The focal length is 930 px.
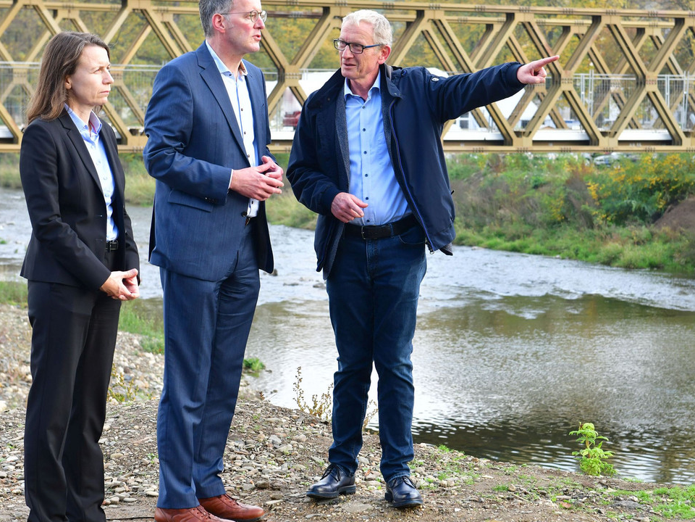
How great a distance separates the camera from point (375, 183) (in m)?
4.66

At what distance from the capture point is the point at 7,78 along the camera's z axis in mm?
16824

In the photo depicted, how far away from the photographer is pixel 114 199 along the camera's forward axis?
4050mm

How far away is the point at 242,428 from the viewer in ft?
20.3

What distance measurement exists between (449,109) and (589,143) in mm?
13284

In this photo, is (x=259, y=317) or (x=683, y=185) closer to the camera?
(x=259, y=317)

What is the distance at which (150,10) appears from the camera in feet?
46.4

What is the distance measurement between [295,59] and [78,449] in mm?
10881

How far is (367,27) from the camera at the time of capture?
4450mm

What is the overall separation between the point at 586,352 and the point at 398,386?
9617mm

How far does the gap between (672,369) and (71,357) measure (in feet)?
34.5

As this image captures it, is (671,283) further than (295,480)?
Yes

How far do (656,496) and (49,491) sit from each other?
341 centimetres

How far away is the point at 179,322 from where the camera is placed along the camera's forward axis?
4.21m

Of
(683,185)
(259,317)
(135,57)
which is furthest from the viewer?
(135,57)

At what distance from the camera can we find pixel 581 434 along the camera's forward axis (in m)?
9.13

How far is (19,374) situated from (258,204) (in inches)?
252

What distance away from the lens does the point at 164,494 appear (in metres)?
4.20

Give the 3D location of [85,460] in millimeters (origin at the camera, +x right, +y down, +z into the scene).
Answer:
(-1132, 860, 3996)

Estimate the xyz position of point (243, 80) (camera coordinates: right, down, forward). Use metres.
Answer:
(-0.49, -0.85, 4.39)

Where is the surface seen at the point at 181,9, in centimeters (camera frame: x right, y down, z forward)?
(-267, -404, 1487)

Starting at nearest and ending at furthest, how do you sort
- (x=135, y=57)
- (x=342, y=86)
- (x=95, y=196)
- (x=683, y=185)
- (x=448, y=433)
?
(x=95, y=196), (x=342, y=86), (x=448, y=433), (x=683, y=185), (x=135, y=57)

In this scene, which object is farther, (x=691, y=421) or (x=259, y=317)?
(x=259, y=317)
